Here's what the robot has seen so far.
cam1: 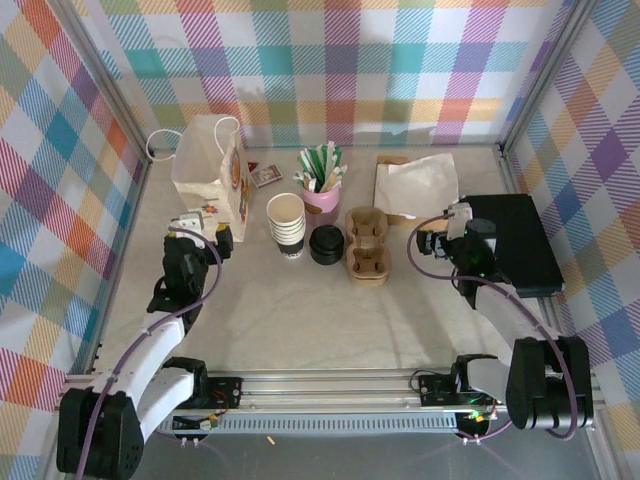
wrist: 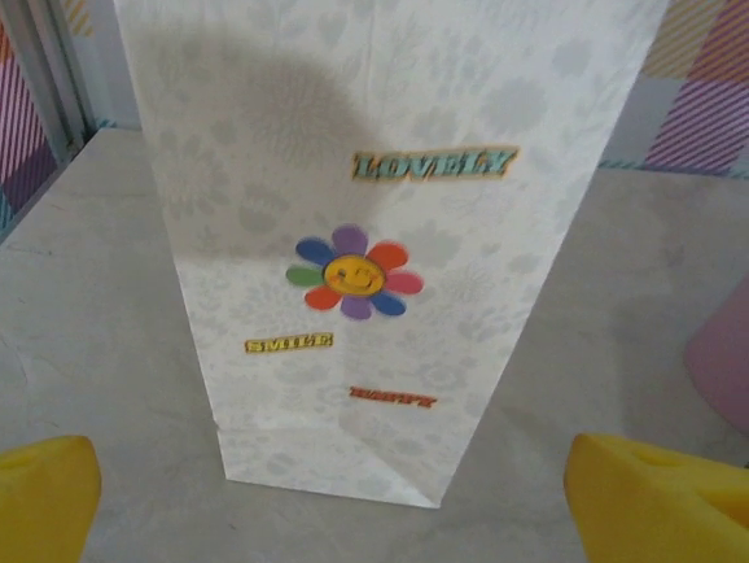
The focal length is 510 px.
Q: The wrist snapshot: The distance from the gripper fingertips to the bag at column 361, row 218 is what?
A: Distance is 67 mm.
